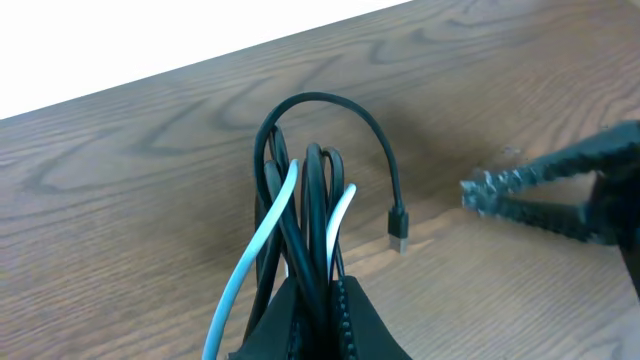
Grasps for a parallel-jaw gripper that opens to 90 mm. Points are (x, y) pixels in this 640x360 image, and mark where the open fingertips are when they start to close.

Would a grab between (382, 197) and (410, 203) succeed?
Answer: Yes

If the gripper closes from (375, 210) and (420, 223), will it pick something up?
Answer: Yes

